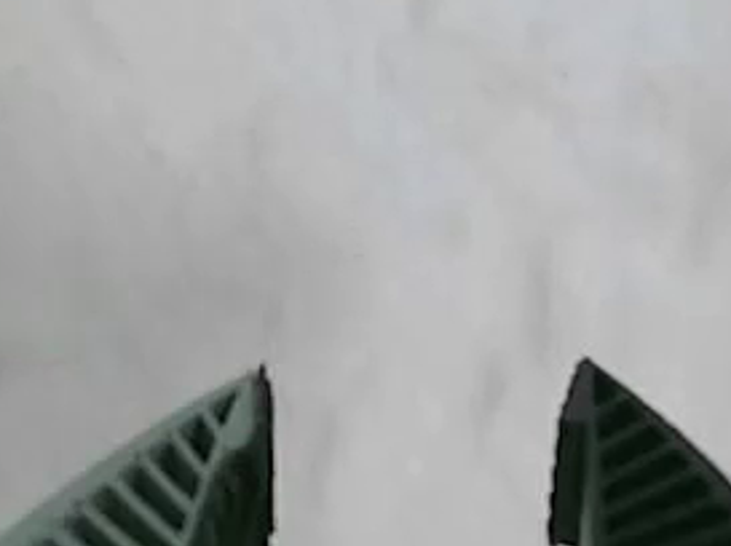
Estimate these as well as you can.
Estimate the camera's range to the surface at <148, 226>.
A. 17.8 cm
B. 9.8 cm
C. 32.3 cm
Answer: A
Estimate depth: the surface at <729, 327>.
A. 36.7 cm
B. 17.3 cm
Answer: B
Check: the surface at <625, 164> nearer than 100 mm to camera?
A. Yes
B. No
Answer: B
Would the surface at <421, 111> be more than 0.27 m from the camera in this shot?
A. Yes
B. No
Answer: B
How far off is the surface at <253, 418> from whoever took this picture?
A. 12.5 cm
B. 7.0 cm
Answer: A
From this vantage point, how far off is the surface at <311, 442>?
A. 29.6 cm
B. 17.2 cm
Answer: B
